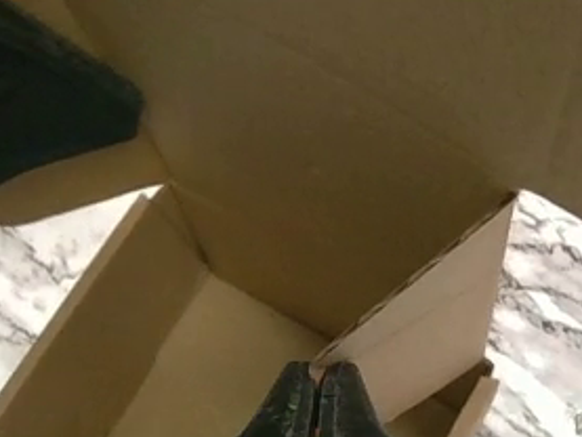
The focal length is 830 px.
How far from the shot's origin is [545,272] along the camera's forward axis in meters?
0.275

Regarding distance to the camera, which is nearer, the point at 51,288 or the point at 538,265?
the point at 538,265

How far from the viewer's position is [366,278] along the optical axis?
21.0 cm

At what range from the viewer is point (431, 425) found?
25.7 cm

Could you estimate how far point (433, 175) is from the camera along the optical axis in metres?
0.143

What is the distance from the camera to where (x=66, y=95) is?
17.4cm

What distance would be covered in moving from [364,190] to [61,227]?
182mm

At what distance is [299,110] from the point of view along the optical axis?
153mm

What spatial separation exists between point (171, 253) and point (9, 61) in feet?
0.398

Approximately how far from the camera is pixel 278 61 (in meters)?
0.142

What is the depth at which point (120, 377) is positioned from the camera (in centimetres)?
27.3

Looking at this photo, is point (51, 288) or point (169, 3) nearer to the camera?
point (169, 3)

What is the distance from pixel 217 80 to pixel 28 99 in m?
0.040

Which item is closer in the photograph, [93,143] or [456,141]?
[456,141]

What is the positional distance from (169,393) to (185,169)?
98 millimetres

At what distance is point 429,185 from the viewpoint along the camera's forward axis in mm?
147

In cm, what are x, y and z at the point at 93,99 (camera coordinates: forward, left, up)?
(17.9, 4.1, 2.5)

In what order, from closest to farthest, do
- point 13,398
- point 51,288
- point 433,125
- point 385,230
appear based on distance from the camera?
point 433,125
point 385,230
point 13,398
point 51,288

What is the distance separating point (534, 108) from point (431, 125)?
2.2cm

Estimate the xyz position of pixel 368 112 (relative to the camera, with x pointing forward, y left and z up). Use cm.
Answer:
(13.9, -1.3, 1.8)

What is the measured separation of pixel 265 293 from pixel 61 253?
0.086m

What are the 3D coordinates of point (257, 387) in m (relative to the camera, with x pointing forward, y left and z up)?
(0.274, 0.011, -0.056)

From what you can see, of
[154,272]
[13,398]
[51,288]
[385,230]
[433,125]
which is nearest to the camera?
[433,125]
